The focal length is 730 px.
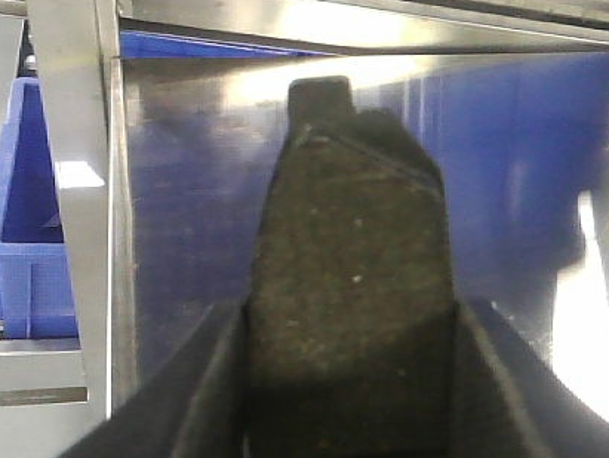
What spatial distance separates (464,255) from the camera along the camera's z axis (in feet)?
1.489

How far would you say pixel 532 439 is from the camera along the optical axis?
78mm

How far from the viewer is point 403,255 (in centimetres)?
11.1

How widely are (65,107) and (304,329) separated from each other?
54.8 cm

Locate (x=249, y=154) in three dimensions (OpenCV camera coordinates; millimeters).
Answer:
(-38, -52, 508)

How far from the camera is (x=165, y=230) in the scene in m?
0.445

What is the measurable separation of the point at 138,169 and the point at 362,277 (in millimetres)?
397

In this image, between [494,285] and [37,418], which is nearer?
[494,285]

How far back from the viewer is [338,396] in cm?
11.5

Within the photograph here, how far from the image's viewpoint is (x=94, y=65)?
1.937 feet

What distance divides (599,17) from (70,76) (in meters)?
0.522

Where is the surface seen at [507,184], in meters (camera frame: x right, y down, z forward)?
(0.146, -0.032, 0.518)

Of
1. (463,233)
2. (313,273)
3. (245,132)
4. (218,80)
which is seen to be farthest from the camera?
(218,80)

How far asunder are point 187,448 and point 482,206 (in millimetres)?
436

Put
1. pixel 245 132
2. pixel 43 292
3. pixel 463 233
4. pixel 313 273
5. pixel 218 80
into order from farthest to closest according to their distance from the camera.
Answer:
pixel 43 292, pixel 218 80, pixel 245 132, pixel 463 233, pixel 313 273

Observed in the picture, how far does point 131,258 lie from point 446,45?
1.231 feet

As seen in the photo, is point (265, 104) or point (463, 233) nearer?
point (463, 233)

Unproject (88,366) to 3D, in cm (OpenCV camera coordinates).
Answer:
(-25.1, 15.9, 89.0)

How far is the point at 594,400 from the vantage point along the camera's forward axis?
0.382 m

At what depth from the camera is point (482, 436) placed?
95 millimetres

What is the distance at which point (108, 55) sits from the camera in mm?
588

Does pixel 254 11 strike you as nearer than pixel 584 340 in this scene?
No

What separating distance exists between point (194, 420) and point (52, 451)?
1.233m
